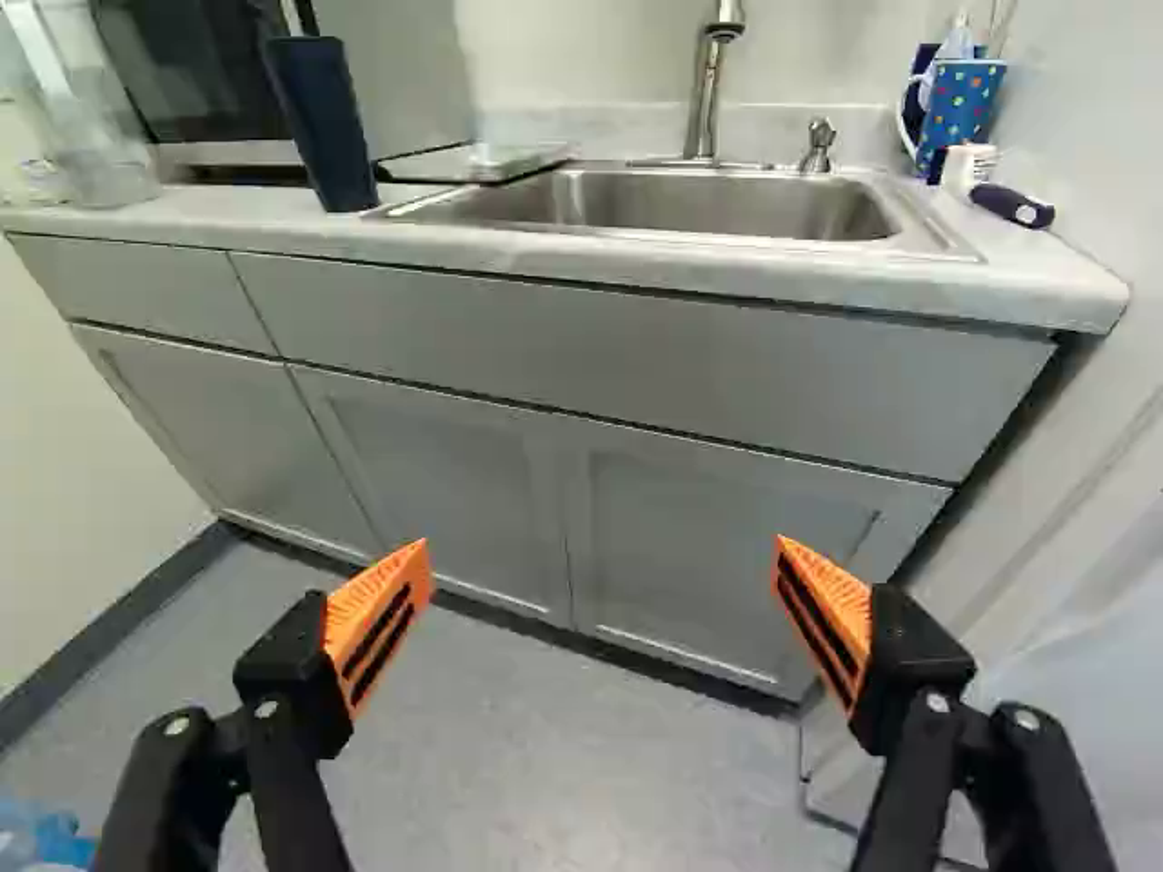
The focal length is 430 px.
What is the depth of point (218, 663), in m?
0.934
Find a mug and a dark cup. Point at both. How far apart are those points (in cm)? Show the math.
Mug: at (967, 86), depth ≈ 55.4 cm
Dark cup: at (309, 71), depth ≈ 44.6 cm
Difference across the image ≈ 80.8 cm
Depth difference = 55.4 - 44.6 = 10.8 cm
Total distance = √(difference across the image² + depth difference²) = √(80.8² + 10.8²) = 81.5 cm
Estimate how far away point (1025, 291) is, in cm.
32.3
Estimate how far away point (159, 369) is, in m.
0.815
